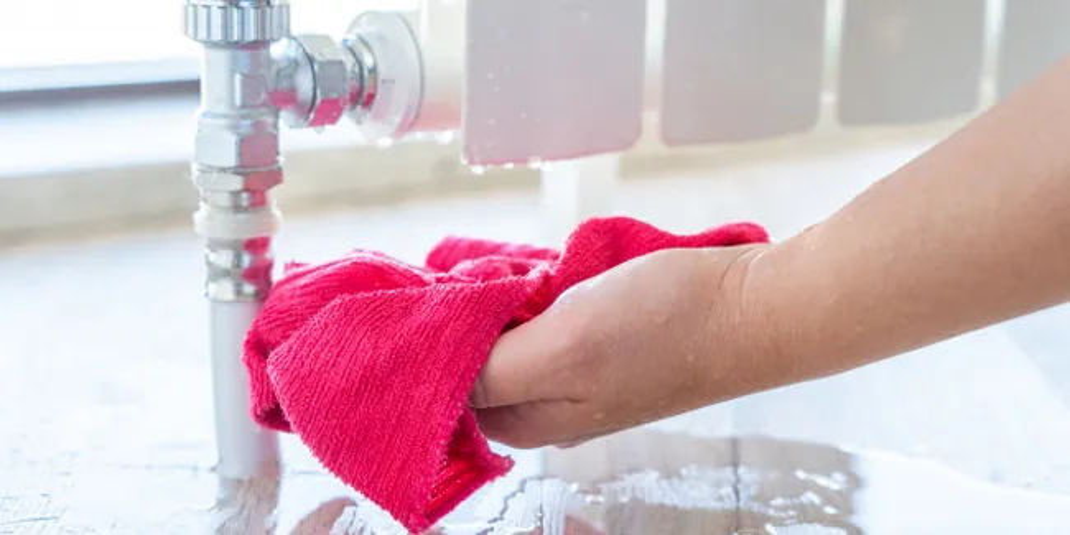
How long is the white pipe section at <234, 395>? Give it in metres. About 0.07 meters.
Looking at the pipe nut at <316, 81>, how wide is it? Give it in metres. About 0.03 meters.
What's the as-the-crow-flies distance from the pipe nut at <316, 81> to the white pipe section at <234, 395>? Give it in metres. About 0.12 meters.
